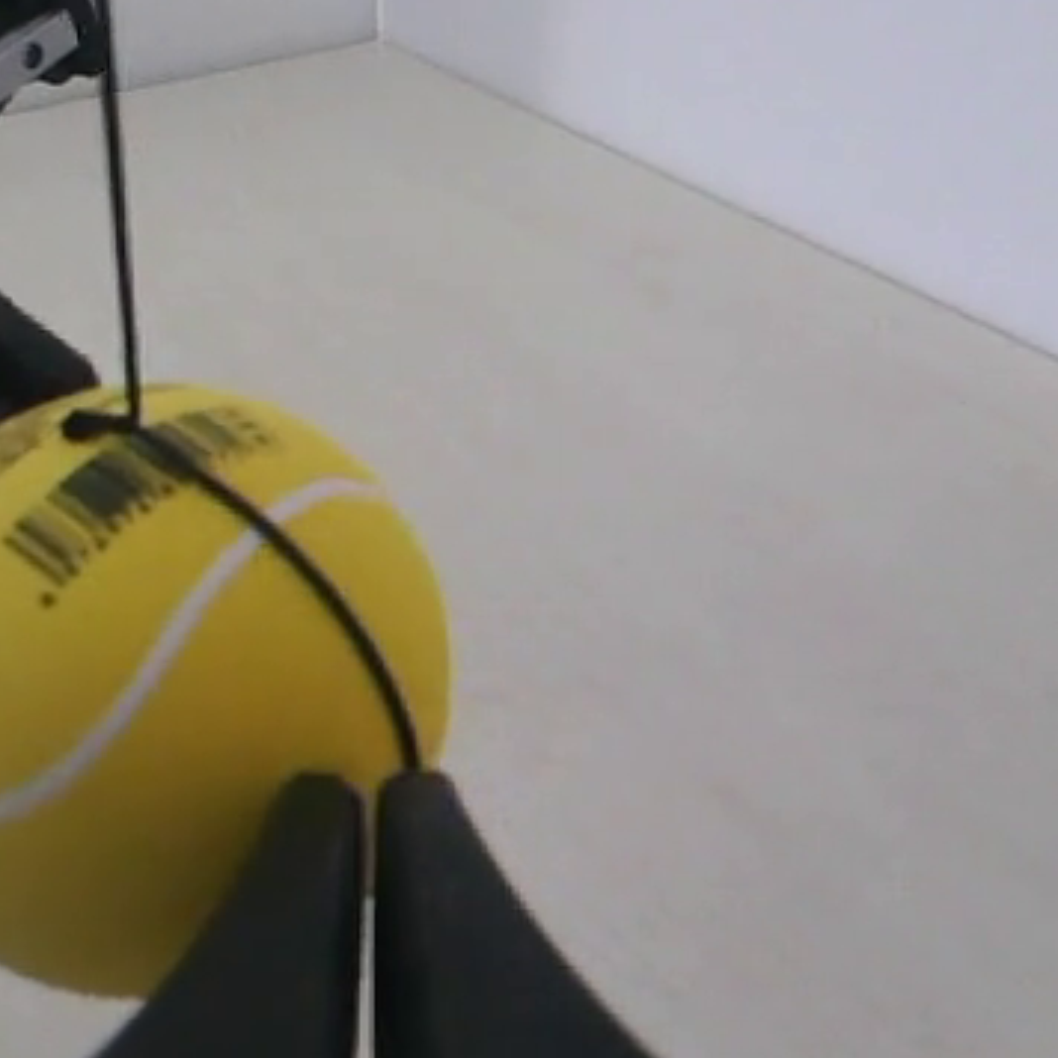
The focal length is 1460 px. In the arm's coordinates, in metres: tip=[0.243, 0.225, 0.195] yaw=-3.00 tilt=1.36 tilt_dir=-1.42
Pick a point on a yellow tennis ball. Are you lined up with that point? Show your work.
Yellow tennis ball: pixel (90, 670)
Going straight down, the gripper lands at: (382, 880)
Offset right in the picture ≈ -0.022 m
Offset up in the picture ≈ 0.001 m
Picture right, in the arm's axes = (cos(yaw), sin(yaw)) = (cos(-3.00), sin(-3.00)) = (-0.990, -0.141)
Picture up, in the arm's axes = (-sin(yaw), cos(yaw)) = (0.141, -0.990)
Move = offset right × picture right + offset up × picture up = -0.022 × (-0.990, -0.141) + 0.001 × (0.141, -0.990) = (0.022, 0.002) m
New position = tip + move = (0.243, 0.225) + (0.022, 0.002) = (0.265, 0.227) m
Length of the move = √(0.022² + 0.002²) = 0.022 m
Lined up (within 0.02 m)? 0.022 ≥ 0.02, so no
